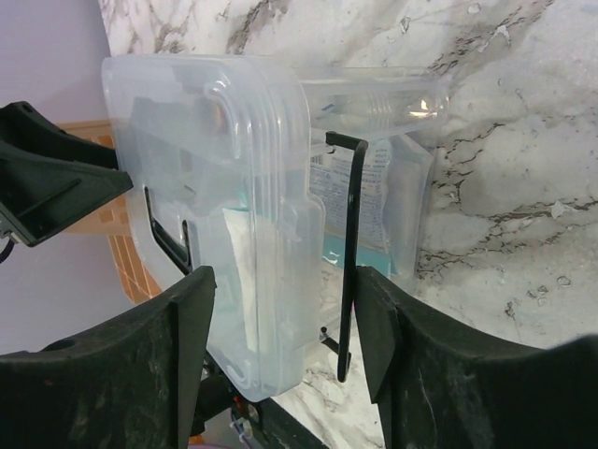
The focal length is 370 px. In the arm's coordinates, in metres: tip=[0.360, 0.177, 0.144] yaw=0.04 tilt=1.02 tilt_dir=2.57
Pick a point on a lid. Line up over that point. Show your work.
Lid: pixel (212, 128)
Going straight down, the gripper lands at: (292, 268)
Error right in the picture ≈ -0.039 m
Error up in the picture ≈ 0.054 m
Picture right, in the arm's axes = (cos(yaw), sin(yaw)) = (cos(0.04), sin(0.04)) = (0.999, 0.040)
Picture up, in the arm's axes = (-sin(yaw), cos(yaw)) = (-0.040, 0.999)
Move = error right × picture right + error up × picture up = -0.039 × (0.999, 0.040) + 0.054 × (-0.040, 0.999) = (-0.041, 0.052) m
New position = tip + move = (0.360, 0.177) + (-0.041, 0.052) = (0.319, 0.229) m
Distance to move = √((-0.041)² + 0.052²) = 0.066 m
Lined up before the move (within 0.02 m)? 0.066 ≥ 0.02, so no
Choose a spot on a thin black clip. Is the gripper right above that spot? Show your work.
Thin black clip: pixel (351, 282)
Going straight down, the gripper lands at: (292, 268)
Error right in the picture ≈ 0.020 m
Error up in the picture ≈ -0.003 m
Picture right, in the arm's axes = (cos(yaw), sin(yaw)) = (cos(0.04), sin(0.04)) = (0.999, 0.040)
Picture up, in the arm's axes = (-sin(yaw), cos(yaw)) = (-0.040, 0.999)
Move = error right × picture right + error up × picture up = 0.020 × (0.999, 0.040) + (-0.003) × (-0.040, 0.999) = (0.020, -0.002) m
New position = tip + move = (0.360, 0.177) + (0.020, -0.002) = (0.380, 0.175) m
Distance to move = √(0.020² + (-0.002)²) = 0.02010 m
Lined up (within 0.02 m)? 0.02010 ≥ 0.02, so no
